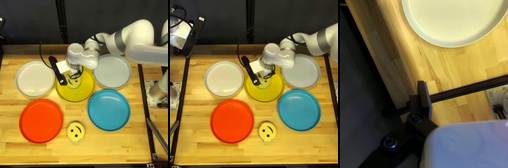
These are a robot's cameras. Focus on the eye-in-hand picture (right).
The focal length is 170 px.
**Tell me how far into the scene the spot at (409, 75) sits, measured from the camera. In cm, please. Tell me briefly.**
In camera coordinates, the spot at (409, 75) has a depth of 50.6 centimetres.

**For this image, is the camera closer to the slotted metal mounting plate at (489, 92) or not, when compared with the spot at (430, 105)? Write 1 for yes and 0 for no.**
0

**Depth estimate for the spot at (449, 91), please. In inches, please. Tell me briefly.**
The range from the camera to the spot at (449, 91) is 20.1 inches.

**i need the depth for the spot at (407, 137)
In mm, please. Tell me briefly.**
The estimated depth of the spot at (407, 137) from the camera is 96 millimetres.

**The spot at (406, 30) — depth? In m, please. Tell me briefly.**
The spot at (406, 30) has a depth from the camera of 0.454 metres.

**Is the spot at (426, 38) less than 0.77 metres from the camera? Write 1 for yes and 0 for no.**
1

